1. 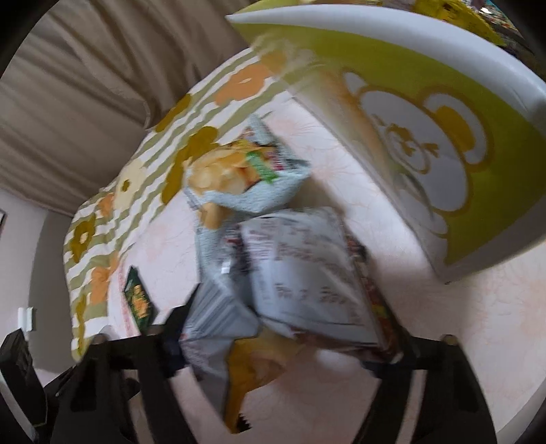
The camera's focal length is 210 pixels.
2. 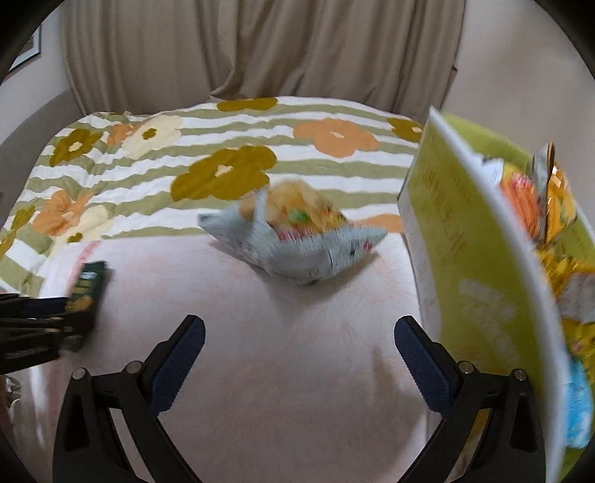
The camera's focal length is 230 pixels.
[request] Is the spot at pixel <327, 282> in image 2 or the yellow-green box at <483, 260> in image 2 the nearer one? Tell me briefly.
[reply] Pretty sure it's the yellow-green box at <483, 260> in image 2.
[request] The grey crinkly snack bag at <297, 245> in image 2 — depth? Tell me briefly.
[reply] The camera is 0.156 m from the grey crinkly snack bag at <297, 245> in image 2.
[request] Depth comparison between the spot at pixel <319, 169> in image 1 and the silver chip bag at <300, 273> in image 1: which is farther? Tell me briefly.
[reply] I think the spot at pixel <319, 169> in image 1.
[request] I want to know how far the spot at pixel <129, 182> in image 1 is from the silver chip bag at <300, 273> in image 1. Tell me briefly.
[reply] About 1.035 m apart.
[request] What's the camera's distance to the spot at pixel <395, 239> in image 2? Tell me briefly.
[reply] The depth is 0.217 m.
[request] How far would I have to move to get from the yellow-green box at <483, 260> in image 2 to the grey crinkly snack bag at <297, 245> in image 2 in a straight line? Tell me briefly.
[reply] My estimate is 0.118 m.
